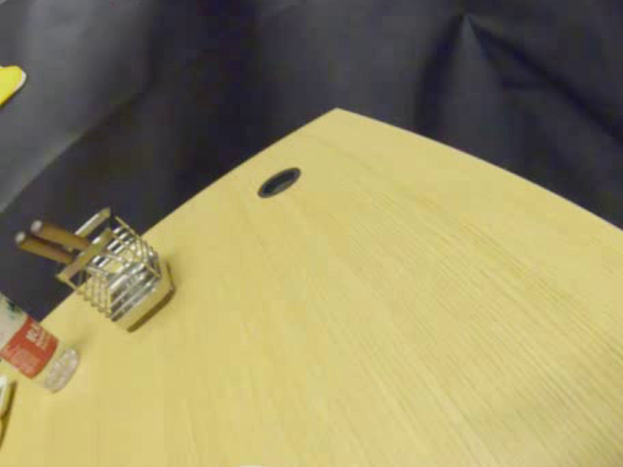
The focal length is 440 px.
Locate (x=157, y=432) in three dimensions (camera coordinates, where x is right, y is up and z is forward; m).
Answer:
(-0.117, -0.162, 0.280)

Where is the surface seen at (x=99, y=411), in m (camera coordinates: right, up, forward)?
(-0.201, -0.176, 0.341)

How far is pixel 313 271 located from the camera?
13.49 inches

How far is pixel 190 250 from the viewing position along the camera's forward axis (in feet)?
1.617

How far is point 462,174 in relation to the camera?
356mm

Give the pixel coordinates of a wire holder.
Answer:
(118, 272)

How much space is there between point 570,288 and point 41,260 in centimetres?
82.3

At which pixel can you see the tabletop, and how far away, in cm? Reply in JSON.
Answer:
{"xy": [470, 346], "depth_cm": 21.9}

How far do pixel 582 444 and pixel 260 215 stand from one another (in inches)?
15.35

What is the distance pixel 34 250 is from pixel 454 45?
31.34 inches

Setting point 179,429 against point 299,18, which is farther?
point 299,18

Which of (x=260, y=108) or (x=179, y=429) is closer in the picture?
(x=179, y=429)

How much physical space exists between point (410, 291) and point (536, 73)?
2.076ft

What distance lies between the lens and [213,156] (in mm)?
777

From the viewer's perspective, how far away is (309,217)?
0.415m

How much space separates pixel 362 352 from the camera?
0.828ft

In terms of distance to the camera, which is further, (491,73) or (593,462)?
(491,73)

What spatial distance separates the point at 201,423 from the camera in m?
0.267

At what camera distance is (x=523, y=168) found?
85.4 cm
